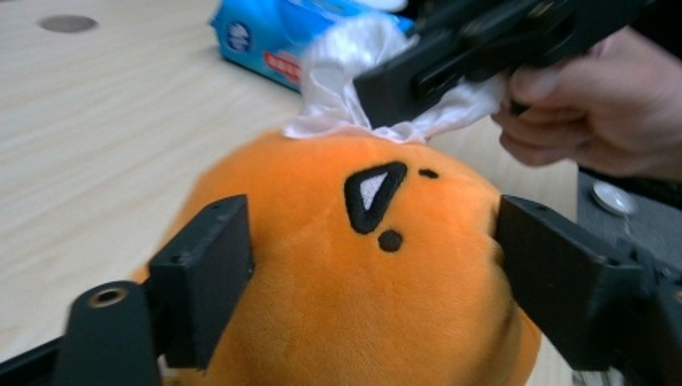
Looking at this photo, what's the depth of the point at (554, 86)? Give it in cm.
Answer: Roughly 13.9 cm
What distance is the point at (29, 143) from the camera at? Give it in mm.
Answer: Roughly 232 mm
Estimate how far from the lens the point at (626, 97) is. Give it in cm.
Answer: Roughly 14.6 cm
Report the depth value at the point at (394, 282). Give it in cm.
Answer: Roughly 8.0 cm
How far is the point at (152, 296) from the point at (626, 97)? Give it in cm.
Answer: Roughly 18.5 cm
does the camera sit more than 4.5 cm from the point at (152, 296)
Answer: Yes
